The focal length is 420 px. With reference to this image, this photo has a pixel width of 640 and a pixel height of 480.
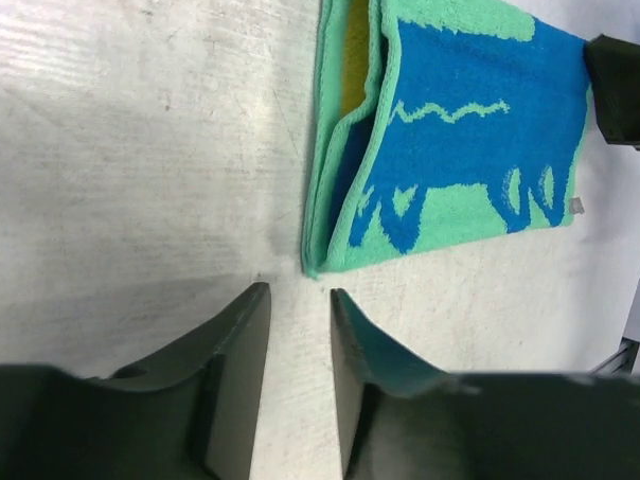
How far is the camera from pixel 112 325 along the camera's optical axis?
0.134 metres

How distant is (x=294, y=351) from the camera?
0.191m

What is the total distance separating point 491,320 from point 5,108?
1.034 ft

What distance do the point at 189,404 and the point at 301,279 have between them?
12.7cm

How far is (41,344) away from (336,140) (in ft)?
0.395

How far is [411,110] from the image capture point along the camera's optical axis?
181 millimetres

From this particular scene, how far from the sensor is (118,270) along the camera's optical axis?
132 millimetres

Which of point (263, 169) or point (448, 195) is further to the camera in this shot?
point (448, 195)

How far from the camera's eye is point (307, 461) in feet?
0.709

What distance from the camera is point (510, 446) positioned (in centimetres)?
3.0

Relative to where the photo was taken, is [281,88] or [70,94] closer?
[70,94]

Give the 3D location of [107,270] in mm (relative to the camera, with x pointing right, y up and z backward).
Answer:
(-67, -10, -129)

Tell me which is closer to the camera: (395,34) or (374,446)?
(374,446)

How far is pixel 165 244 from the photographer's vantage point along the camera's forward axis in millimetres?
140

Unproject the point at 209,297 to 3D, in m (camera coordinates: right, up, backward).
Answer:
(-0.042, -0.022, -0.156)

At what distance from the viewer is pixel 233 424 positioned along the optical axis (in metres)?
0.086

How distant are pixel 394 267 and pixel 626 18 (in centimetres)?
31.8

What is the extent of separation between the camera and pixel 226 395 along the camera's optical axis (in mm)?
79

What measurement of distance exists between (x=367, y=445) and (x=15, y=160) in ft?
0.369

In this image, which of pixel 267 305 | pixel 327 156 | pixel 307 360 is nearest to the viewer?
pixel 267 305

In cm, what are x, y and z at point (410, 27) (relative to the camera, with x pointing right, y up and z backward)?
(3.6, 8.4, -16.6)

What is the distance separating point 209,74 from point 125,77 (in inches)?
1.05

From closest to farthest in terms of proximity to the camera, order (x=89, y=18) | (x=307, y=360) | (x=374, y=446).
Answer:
(x=374, y=446) < (x=89, y=18) < (x=307, y=360)
